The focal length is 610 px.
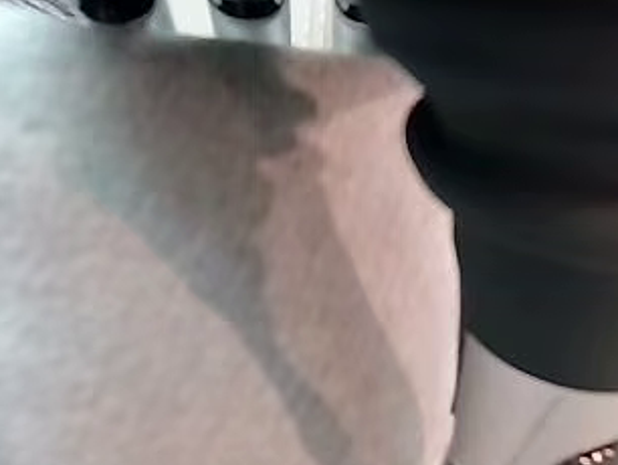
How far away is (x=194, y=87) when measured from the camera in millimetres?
147

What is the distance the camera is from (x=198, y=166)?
14.0 centimetres

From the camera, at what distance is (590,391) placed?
0.07 meters

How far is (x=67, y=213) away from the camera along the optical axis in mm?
134

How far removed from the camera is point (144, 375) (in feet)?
0.39

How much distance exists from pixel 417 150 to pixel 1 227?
0.10 metres

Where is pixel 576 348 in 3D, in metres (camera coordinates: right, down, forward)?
(0.030, 0.013, 0.064)

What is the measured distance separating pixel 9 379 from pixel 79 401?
13 mm

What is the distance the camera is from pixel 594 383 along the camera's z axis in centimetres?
6.7

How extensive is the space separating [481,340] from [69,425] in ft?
0.26

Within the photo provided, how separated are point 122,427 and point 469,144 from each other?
0.09 metres

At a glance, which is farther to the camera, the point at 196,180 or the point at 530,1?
the point at 196,180

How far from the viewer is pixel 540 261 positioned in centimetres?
6.0

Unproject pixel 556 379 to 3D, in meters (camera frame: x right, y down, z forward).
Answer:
(0.029, 0.017, 0.068)

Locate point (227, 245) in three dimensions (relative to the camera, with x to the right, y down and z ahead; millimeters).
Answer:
(-17, 3, 133)

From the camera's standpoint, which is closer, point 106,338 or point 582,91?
point 582,91

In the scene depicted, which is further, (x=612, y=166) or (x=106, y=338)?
(x=106, y=338)

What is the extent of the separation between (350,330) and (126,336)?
4.4 cm

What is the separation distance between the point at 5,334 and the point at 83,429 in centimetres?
2.4

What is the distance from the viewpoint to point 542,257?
0.06 m

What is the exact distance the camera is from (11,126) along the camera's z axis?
0.14 metres
